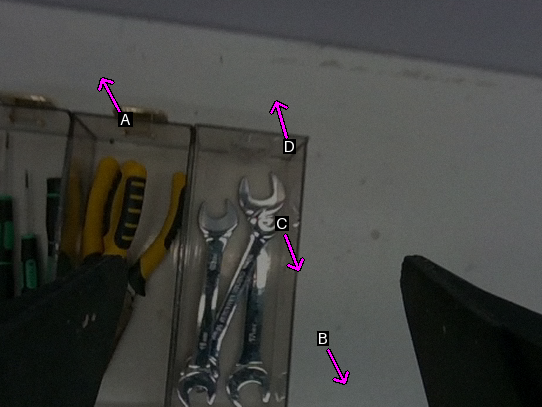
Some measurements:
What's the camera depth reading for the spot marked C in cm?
39.1 cm
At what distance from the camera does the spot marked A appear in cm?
39.0 cm
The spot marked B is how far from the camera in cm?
37.9 cm
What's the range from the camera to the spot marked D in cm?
41.1 cm
